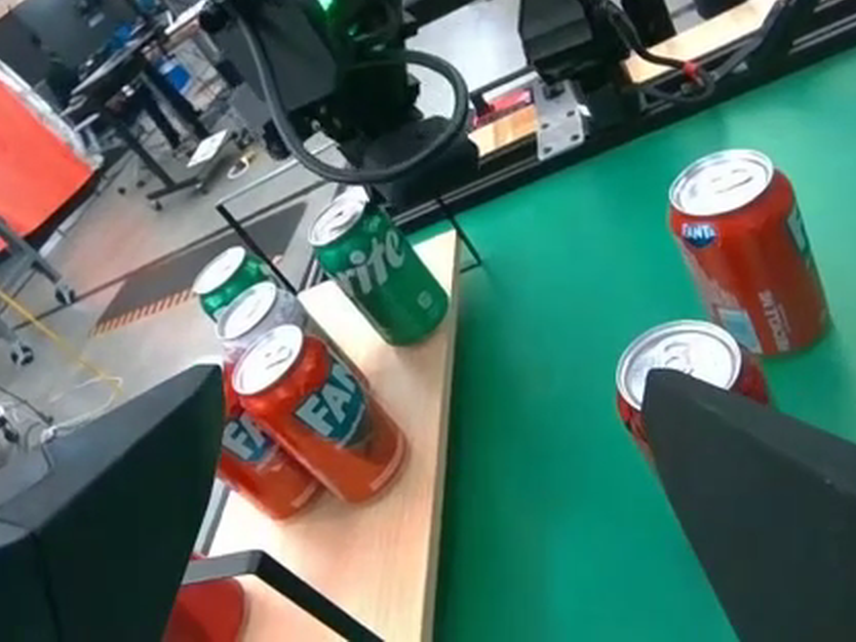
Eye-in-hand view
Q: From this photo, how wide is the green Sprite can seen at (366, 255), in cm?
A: 6.1 cm
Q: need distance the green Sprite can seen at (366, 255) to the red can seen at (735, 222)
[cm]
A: 24.3 cm
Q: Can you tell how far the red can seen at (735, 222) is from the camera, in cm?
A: 35.1 cm
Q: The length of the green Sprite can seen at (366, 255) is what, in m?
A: 0.128 m
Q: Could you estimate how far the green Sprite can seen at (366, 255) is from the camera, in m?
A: 0.491 m
